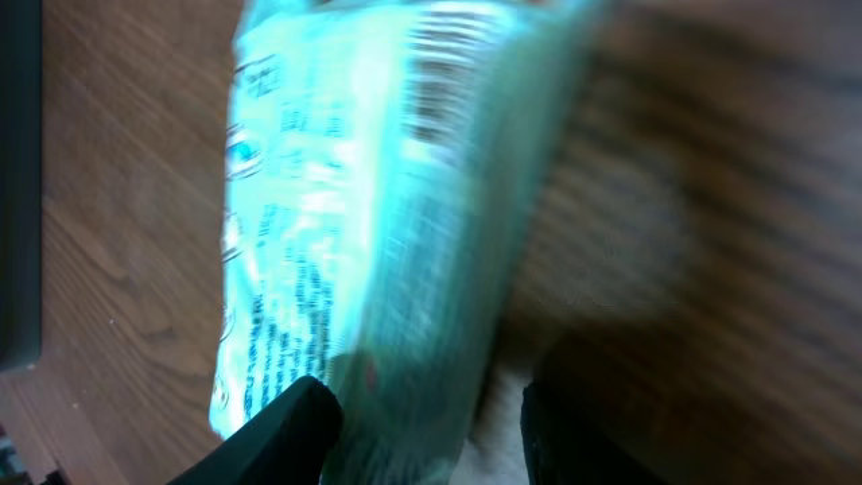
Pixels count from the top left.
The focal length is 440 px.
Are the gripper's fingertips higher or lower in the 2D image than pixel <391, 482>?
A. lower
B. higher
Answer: B. higher
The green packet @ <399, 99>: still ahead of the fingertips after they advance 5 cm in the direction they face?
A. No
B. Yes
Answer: A. No
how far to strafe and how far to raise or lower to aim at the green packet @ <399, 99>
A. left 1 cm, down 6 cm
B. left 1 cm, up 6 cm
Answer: B. left 1 cm, up 6 cm
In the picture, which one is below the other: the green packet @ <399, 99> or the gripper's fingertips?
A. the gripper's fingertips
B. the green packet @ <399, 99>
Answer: A. the gripper's fingertips
